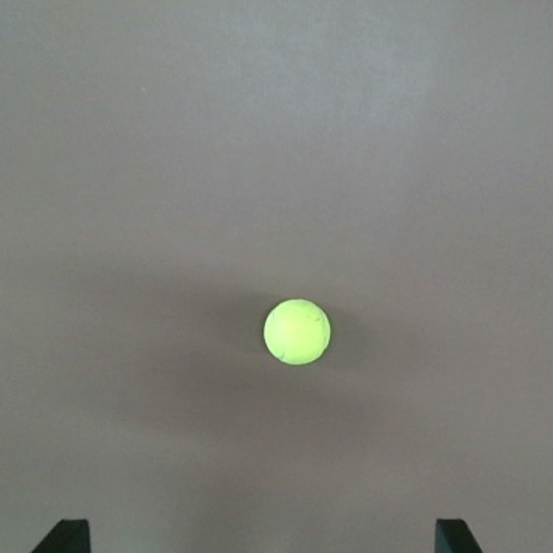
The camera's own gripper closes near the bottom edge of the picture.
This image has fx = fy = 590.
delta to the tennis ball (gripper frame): 7 millimetres right, 10 millimetres up, 409 millimetres forward
